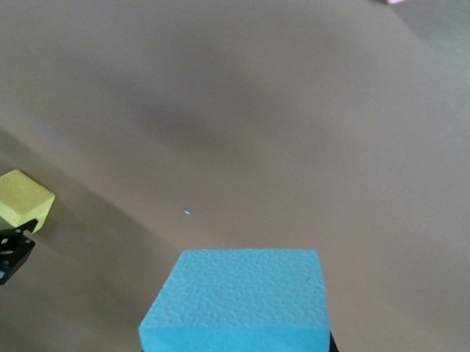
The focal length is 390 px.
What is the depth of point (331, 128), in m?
0.374
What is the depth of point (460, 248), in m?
0.388
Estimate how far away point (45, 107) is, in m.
0.445
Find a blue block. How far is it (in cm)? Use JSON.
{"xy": [234, 332], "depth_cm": 12.2}
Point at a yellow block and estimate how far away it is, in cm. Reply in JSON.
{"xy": [14, 196], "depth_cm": 45.2}
